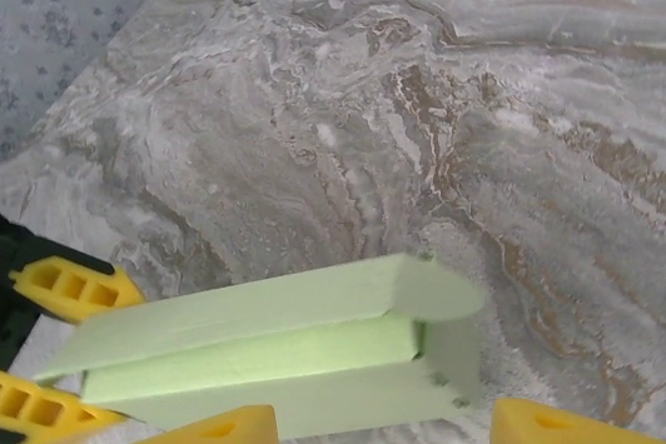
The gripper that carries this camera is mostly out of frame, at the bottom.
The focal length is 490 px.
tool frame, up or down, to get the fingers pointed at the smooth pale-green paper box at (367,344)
Down.
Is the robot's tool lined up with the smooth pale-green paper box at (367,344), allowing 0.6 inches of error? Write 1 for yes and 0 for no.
0
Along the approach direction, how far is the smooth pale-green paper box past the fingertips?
Approx. 2.7 inches.
